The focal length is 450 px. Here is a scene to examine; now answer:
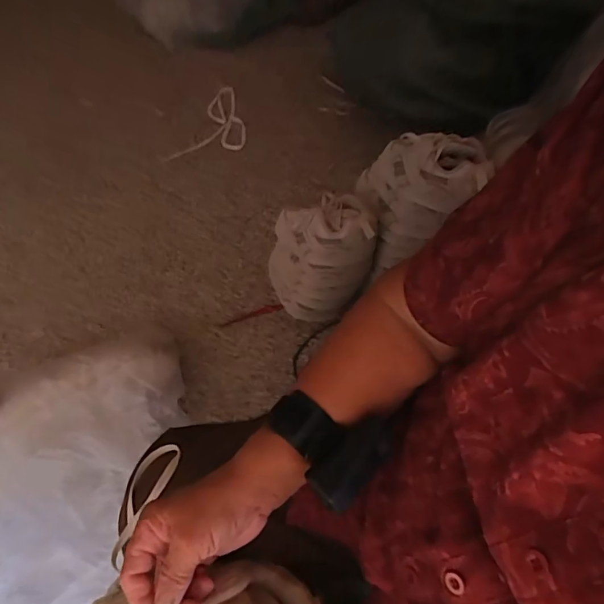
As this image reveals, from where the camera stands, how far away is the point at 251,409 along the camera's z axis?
0.88 m

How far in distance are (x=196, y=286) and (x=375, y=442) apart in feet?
2.46

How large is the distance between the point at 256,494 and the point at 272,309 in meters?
0.64

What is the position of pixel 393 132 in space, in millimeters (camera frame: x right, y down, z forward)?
(211, -393, 1049)

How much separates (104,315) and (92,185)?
393 mm

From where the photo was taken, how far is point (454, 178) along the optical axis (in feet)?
2.17

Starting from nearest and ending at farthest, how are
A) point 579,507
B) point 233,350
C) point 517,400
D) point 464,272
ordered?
point 579,507
point 517,400
point 464,272
point 233,350

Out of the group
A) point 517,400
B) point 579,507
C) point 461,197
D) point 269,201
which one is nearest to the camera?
point 579,507

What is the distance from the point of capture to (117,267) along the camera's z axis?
103.6 centimetres

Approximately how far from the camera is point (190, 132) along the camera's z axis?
1.36 metres

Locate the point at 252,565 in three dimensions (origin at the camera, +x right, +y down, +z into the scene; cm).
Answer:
(-4.3, 22.5, 38.7)

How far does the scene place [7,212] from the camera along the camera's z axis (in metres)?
1.13

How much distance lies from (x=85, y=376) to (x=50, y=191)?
2.081ft

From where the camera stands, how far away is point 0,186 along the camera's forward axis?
1.16 meters

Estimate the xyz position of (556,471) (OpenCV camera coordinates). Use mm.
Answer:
(121, 81, 215)

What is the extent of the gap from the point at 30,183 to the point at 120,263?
0.36 metres

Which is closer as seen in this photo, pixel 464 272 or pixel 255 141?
pixel 464 272

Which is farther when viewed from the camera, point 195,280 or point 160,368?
point 195,280

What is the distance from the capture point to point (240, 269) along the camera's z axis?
3.336ft

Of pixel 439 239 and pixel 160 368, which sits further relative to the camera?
pixel 160 368

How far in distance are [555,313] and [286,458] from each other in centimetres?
21.4

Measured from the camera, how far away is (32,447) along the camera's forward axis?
660 millimetres

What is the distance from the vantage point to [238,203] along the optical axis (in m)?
1.10
